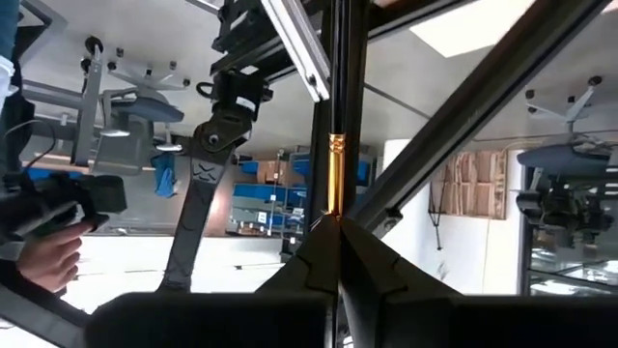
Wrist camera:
Estimate depth: the gold ferrule at column 336, row 198.
1: 0.16 meters
2: 0.10 meters
-> 2: 0.10 meters
Is it the point at column 365, row 26 or the point at column 69, row 71 that's closer to the camera?
1: the point at column 69, row 71
2: the point at column 365, row 26
-> 2: the point at column 365, row 26
What depth does the camera see the point at column 500, row 257 at?
1: 3.50 meters
2: 1.14 meters
3: 0.65 meters
4: 1.99 meters
-> 1: 3.50 meters
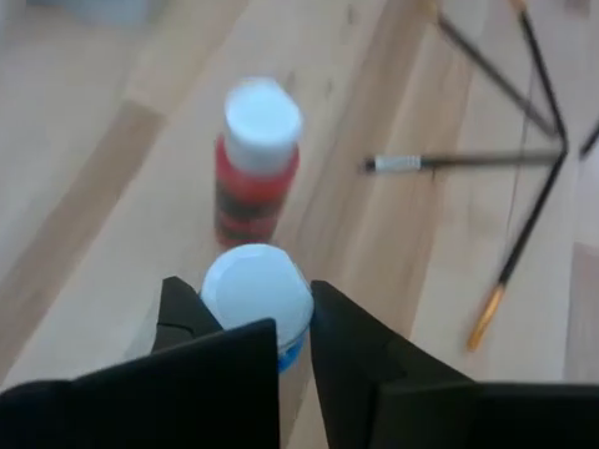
Estimate depth: the point at column 367, row 127.
1: 1.61 meters
2: 0.27 meters
3: 0.89 meters
4: 0.49 meters
-> 2: 0.27 meters
Is it the white cap at column 257, row 286 or the red bottle at column 252, row 187 that's closer to the camera?
1: the white cap
2: the red bottle
-> 1: the white cap
What depth does the camera see the point at column 538, row 294 at?
1: 0.07 meters
2: 0.16 meters
3: 0.24 meters
4: 0.10 meters
-> 3: 0.24 meters
